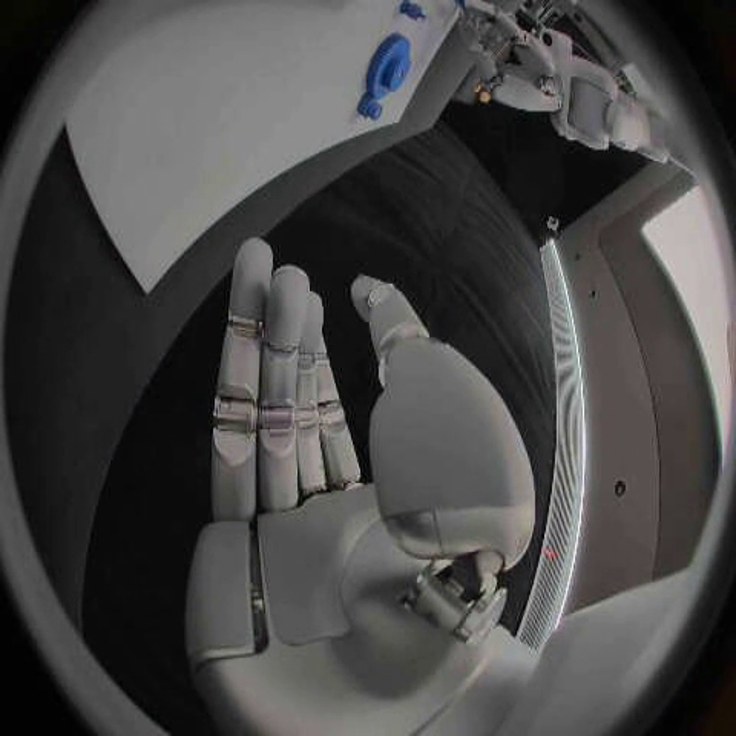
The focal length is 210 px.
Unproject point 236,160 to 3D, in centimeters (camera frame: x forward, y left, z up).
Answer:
(9.2, 7.9, 10.6)

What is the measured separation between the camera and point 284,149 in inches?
4.81

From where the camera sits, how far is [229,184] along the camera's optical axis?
100mm

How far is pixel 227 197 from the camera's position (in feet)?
0.349

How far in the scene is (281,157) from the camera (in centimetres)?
12.5

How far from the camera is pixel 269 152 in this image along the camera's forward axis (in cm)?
11.1

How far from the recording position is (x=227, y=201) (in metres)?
0.109

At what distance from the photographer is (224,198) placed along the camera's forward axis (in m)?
0.104

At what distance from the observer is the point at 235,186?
4.17 inches

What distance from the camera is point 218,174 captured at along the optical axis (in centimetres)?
8.6
